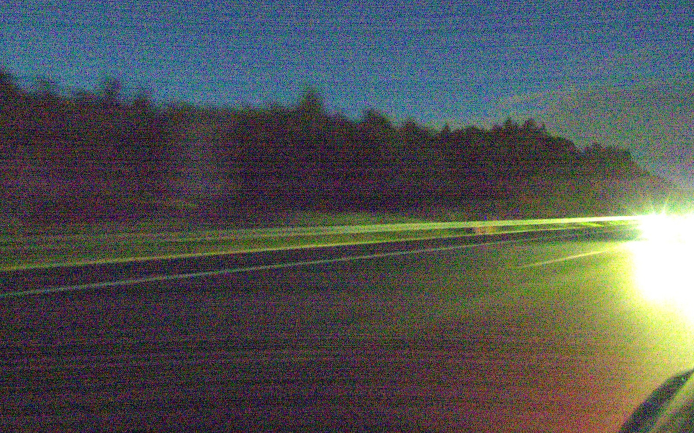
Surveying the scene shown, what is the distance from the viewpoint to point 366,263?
10.4 m

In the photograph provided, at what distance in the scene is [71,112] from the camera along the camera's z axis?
27.5 m

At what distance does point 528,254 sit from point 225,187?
19.0m

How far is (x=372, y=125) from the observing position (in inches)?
1456

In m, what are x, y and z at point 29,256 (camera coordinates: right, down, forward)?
(-7.84, 0.96, 9.65)

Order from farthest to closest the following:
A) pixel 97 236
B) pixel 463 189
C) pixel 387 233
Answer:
pixel 463 189 → pixel 387 233 → pixel 97 236

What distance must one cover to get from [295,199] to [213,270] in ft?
53.3

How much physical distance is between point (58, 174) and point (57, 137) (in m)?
2.66

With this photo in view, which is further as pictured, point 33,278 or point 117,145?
point 117,145

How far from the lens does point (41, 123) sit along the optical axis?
942 inches

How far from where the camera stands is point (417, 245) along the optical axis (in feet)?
50.3

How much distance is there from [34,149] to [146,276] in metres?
21.7

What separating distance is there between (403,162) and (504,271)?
88.4ft

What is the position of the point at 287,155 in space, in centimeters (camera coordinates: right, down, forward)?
(-456, -449, 3007)

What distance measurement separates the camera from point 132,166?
2370 centimetres

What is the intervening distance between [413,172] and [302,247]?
2400 centimetres

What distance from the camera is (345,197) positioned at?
99.7 feet

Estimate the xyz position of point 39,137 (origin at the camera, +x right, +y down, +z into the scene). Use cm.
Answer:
(-2008, -496, 2532)

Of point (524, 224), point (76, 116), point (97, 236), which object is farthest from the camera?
point (524, 224)

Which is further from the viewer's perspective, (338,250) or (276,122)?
(276,122)

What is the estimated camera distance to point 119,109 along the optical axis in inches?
1076

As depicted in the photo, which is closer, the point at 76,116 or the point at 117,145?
the point at 76,116

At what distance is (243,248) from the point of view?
1325cm
